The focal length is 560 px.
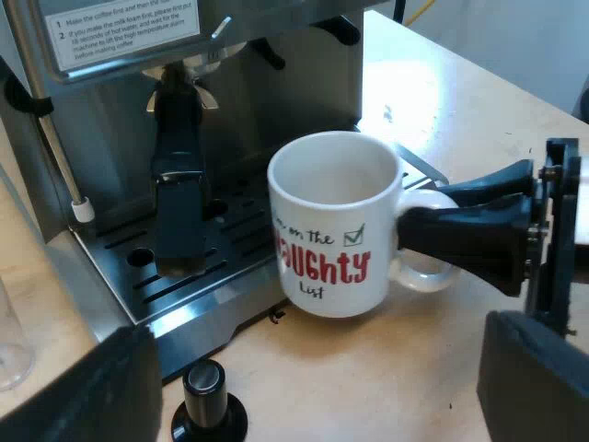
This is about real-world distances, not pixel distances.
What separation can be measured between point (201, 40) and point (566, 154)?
197 millimetres

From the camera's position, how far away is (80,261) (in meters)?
0.400

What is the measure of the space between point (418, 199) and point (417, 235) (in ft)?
0.067

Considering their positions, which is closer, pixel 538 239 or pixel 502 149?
pixel 538 239

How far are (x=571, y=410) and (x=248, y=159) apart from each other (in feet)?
1.387

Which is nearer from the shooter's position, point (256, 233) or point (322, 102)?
point (256, 233)

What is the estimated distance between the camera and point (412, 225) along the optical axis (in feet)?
1.036

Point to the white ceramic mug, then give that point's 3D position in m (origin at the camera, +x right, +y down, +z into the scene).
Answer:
(333, 230), at (0.018, -0.002, 0.309)

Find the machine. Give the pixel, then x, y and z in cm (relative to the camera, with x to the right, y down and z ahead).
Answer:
[276,92], at (-2.1, -11.9, 46.7)

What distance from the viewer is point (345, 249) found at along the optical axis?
1.044ft

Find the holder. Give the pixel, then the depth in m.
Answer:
[178,184], 0.252 m

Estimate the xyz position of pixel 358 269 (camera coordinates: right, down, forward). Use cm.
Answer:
(3.4, 2.0, 33.2)

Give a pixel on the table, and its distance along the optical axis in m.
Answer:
(414, 368), 0.415 m

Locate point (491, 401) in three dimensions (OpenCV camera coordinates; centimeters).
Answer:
(3.9, 3.4, 11.4)

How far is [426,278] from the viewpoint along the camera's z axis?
36.2 cm

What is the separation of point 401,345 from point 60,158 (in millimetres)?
276

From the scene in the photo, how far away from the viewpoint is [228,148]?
46.8 cm

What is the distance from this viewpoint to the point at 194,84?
316 millimetres

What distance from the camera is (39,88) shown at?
240 mm

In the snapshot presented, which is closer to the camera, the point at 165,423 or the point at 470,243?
the point at 470,243

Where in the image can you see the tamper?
(206, 396)

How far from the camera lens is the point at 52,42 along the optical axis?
230 millimetres
